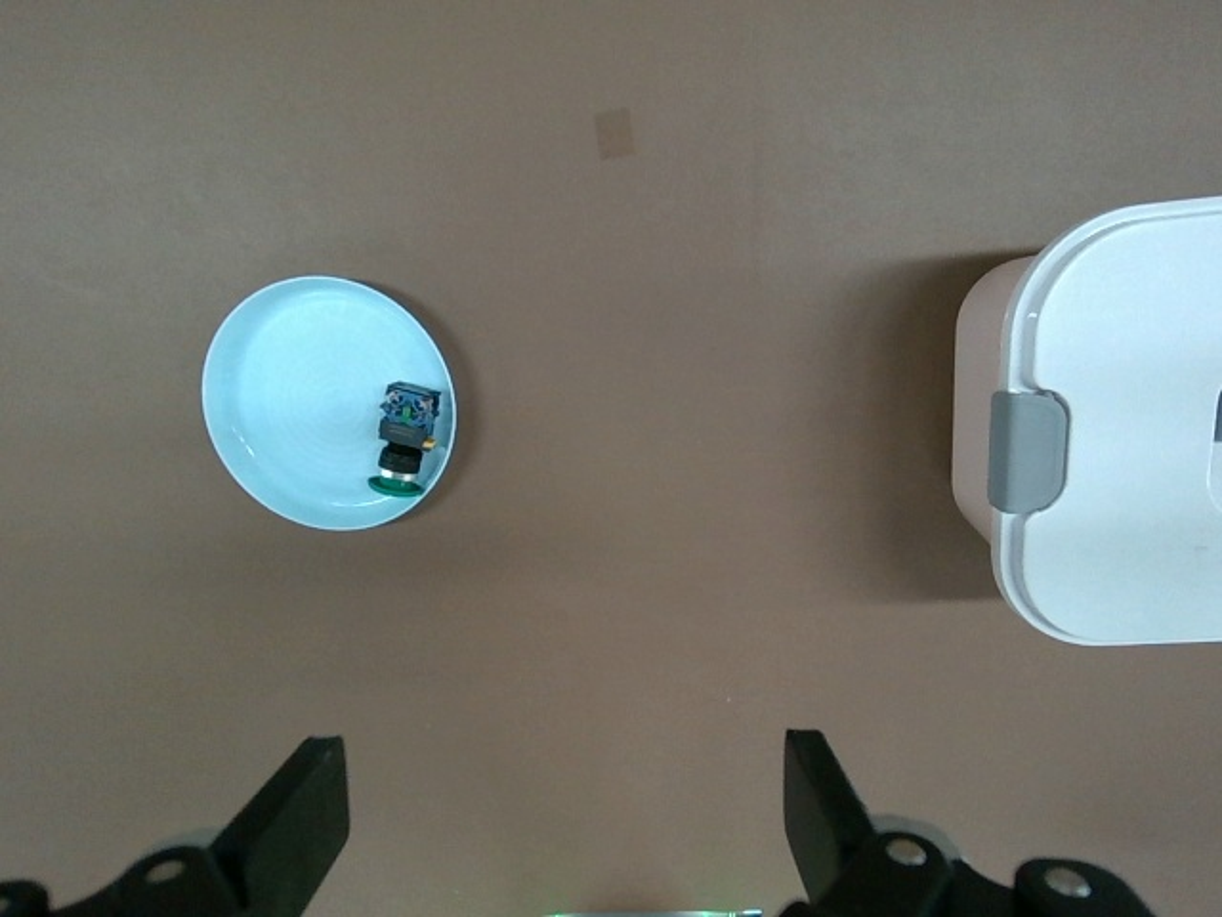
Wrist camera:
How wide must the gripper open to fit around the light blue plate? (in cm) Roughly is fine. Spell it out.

Nineteen centimetres.

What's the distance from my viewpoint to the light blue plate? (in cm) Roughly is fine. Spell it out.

Fifty-four centimetres.

